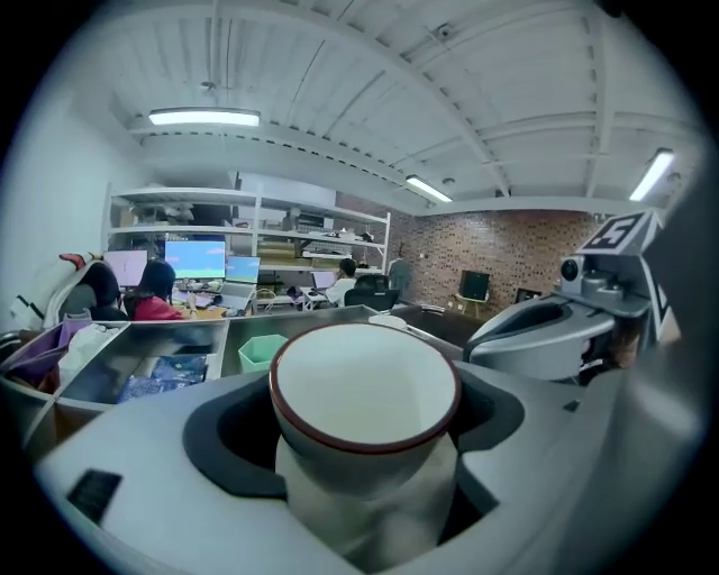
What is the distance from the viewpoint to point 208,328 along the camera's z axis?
251 mm

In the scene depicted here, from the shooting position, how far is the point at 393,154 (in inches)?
86.33

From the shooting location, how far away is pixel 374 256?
211.02 inches

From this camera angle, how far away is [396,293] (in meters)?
1.46

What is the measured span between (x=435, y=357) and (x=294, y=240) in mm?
2240

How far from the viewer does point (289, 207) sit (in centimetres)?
204.6

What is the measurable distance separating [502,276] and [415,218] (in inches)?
103.05

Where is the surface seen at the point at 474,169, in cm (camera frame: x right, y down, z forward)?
(186.9, -192.0, 210.4)

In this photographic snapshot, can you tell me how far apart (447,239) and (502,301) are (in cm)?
176.5

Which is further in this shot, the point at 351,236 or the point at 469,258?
the point at 469,258

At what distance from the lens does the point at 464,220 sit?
3150mm

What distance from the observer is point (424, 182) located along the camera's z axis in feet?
7.39

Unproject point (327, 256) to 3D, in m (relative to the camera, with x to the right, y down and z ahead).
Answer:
(-0.420, -0.394, 2.163)

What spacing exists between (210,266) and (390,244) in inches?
180.03

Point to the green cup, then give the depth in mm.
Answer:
(261, 349), 208 mm

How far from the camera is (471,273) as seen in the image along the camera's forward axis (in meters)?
2.71

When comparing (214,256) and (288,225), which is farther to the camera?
(288,225)

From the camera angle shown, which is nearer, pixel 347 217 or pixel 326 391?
pixel 326 391
